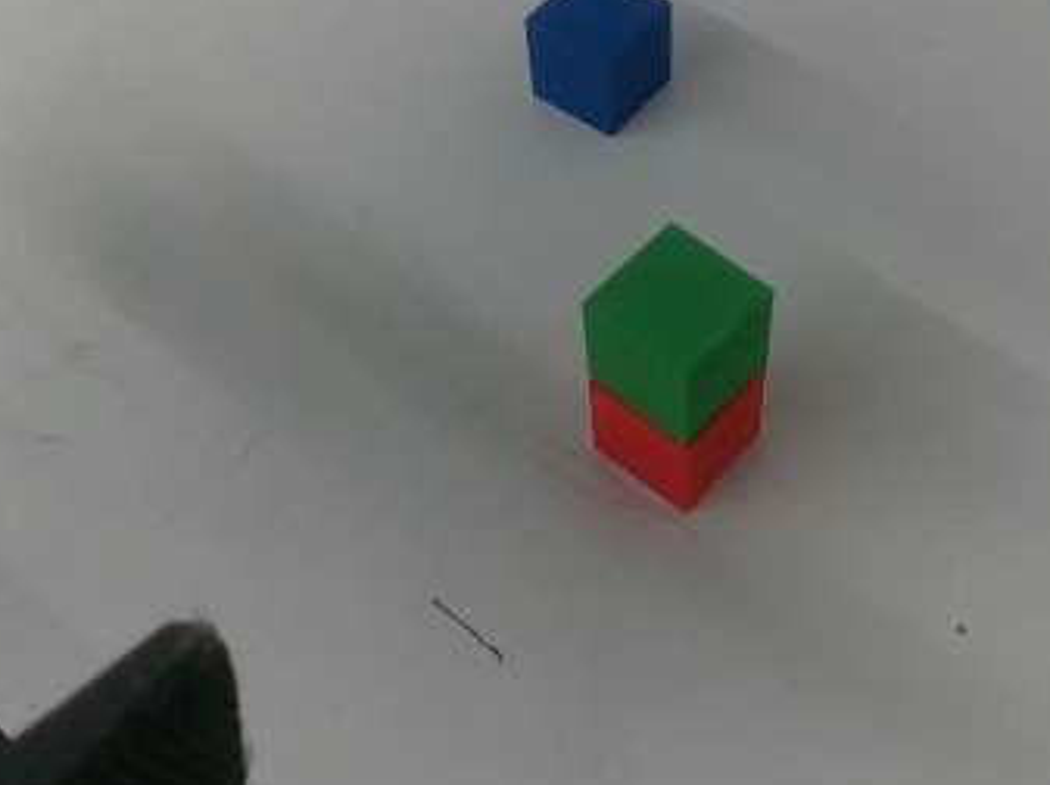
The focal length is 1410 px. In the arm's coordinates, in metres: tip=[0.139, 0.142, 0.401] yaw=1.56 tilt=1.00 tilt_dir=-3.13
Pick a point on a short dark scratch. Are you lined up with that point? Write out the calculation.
Short dark scratch: pixel (465, 624)
Where the gripper would land if lowered vertically: below the picture
Gap right in the picture ≈ -0.074 m
Gap up in the picture ≈ 0.192 m
Picture right, in the arm's axes = (cos(yaw), sin(yaw)) = (cos(1.56), sin(1.56)) = (0.011, 1.000)
Picture up, in the arm's axes = (-sin(yaw), cos(yaw)) = (-1.000, 0.011)
Move = gap right · picture right + gap up · picture up = -0.074 · (0.011, 1.000) + 0.192 · (-1.000, 0.011) = (-0.193, -0.072) m
Goal = tip + move = (0.139, 0.142) + (-0.193, -0.072) = (-0.054, 0.070) m
Length of the move = √((-0.193)² + (-0.072)²) = 0.206 m
Lined up (within 0.02 m)? 0.206 ≥ 0.02, so no
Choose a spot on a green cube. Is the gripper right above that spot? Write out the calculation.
Green cube: pixel (677, 319)
Where the gripper would land if lowered vertically: below the picture
Gap right in the picture ≈ 0.008 m
Gap up in the picture ≈ 0.254 m
Picture right, in the arm's axes = (cos(yaw), sin(yaw)) = (cos(1.56), sin(1.56)) = (0.011, 1.000)
Picture up, in the arm's axes = (-sin(yaw), cos(yaw)) = (-1.000, 0.011)
Move = gap right · picture right + gap up · picture up = 0.008 · (0.011, 1.000) + 0.254 · (-1.000, 0.011) = (-0.254, 0.011) m
Goal = tip + move = (0.139, 0.142) + (-0.254, 0.011) = (-0.115, 0.153) m
Length of the move = √((-0.254)² + 0.011²) = 0.254 m
Lined up (within 0.02 m)? 0.254 ≥ 0.02, so no
